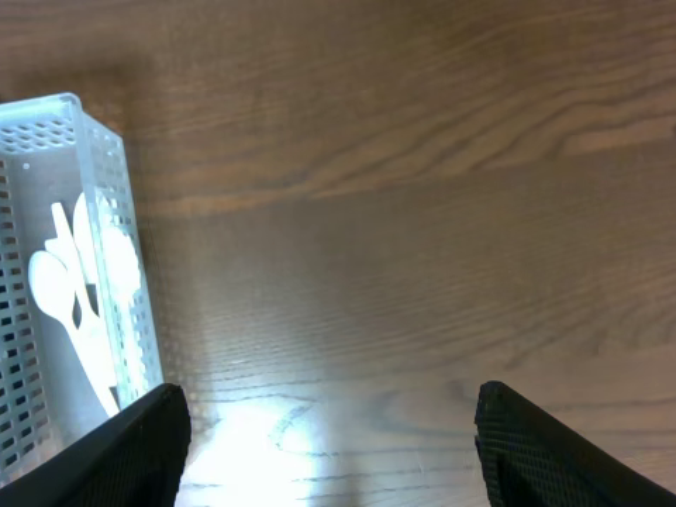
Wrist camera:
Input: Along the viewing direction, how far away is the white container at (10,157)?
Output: roughly 39.5 centimetres
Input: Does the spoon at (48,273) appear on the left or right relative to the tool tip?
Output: left
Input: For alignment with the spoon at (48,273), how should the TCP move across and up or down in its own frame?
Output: left 24.4 centimetres, then down 11.3 centimetres
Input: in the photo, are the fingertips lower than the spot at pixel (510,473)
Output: no
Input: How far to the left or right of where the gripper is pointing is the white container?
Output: left 27.5 centimetres
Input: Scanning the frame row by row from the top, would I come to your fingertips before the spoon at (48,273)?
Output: no
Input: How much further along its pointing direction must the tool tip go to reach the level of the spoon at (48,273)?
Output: roughly 28.1 centimetres
